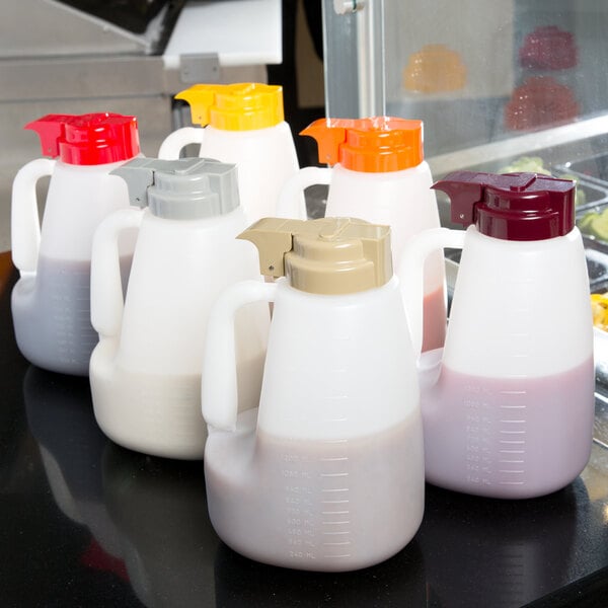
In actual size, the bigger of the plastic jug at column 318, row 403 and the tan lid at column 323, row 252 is the plastic jug.
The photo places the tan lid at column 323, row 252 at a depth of 103.7 cm.
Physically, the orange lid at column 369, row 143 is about 10.5 cm in length.
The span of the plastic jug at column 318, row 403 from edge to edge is 15.7 cm.
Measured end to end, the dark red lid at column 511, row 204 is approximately 10.8 cm.
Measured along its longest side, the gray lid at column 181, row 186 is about 10.3 cm.
